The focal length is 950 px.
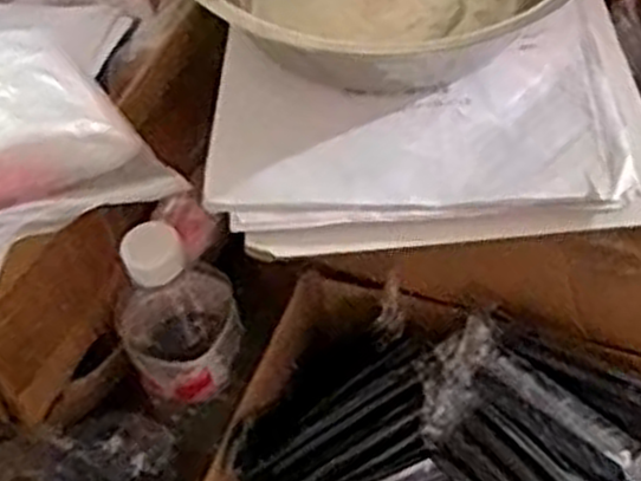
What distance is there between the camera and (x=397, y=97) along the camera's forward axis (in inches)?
20.77

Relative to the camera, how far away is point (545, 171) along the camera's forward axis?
487 mm

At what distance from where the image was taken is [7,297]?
504 millimetres

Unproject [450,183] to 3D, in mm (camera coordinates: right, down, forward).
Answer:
(68, -30, 491)

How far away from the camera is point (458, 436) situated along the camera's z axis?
551 mm

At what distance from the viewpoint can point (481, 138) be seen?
1.672 ft

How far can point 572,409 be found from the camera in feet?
1.761

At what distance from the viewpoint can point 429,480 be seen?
556 mm

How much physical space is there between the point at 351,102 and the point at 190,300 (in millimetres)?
150

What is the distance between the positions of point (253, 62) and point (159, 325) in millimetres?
164

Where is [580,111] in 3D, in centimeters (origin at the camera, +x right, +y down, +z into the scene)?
(14.4, -7.2, 51.2)

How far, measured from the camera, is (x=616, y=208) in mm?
473

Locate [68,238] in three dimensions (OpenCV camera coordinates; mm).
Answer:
(-135, -2, 531)

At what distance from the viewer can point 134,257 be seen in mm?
519

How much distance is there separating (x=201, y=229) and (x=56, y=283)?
9.8 cm

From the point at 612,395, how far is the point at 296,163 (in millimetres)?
223

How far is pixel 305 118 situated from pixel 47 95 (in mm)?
138

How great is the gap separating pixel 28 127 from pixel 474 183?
23.0 centimetres
